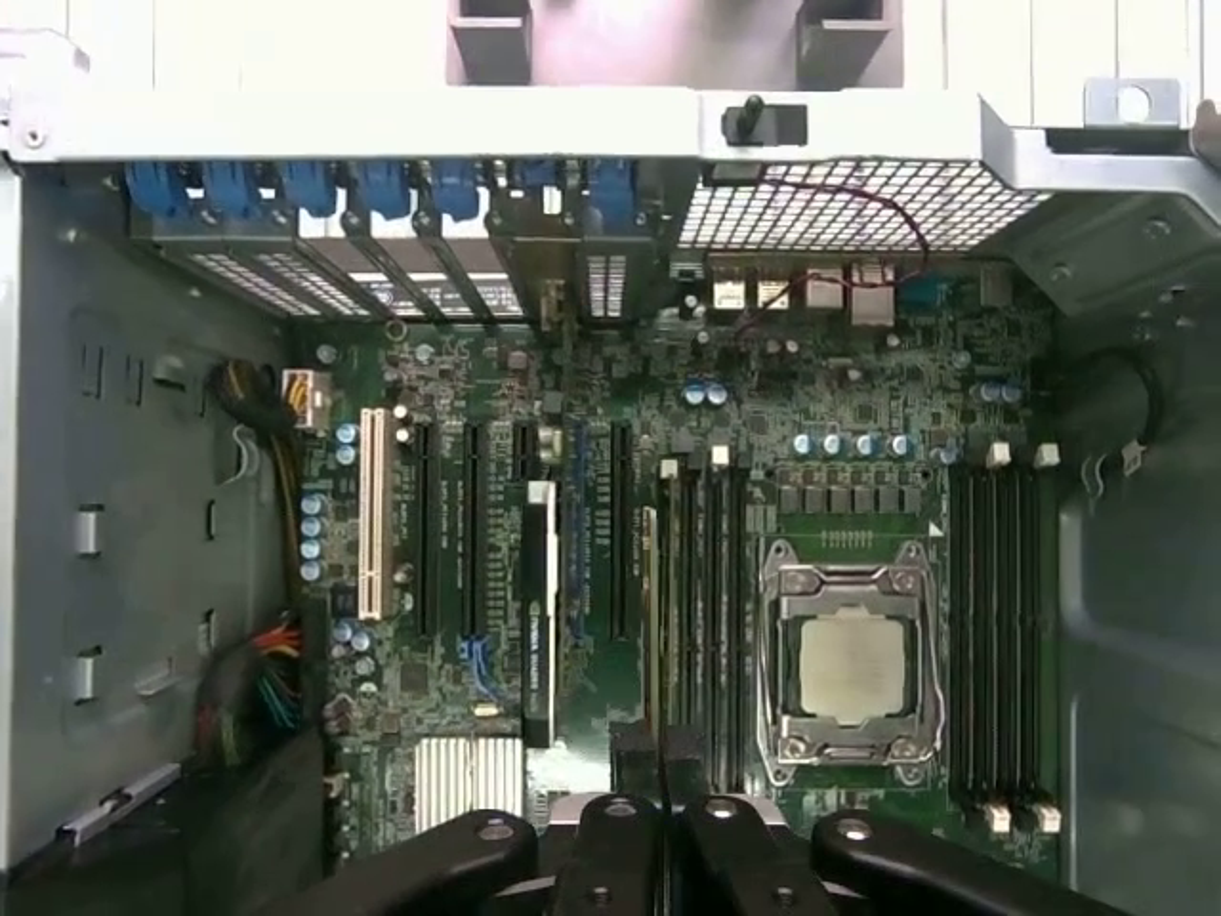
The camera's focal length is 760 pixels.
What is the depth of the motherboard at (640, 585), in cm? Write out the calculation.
Actual span: about 31.4 cm
Endpoints: (309, 598), (1054, 569)
Apparent span = sqrt((1054 - 309)^2 + (598 - 569)^2) = 746 px
Distance = focal length * actual span / apparent span = 760 * 31.4 / 746 = 32.0 cm
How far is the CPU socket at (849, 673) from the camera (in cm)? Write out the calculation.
Actual span: about 8.2 cm
Endpoints: (847, 566), (851, 764)
Apparent span = sqrt((851 - 847)^2 + (764 - 566)^2) = 198 px
Distance = focal length * actual span / apparent span = 760 * 8.2 / 198 = 31.5 cm
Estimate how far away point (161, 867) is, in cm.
19.8
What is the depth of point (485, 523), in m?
0.316
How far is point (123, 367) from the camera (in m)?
0.213
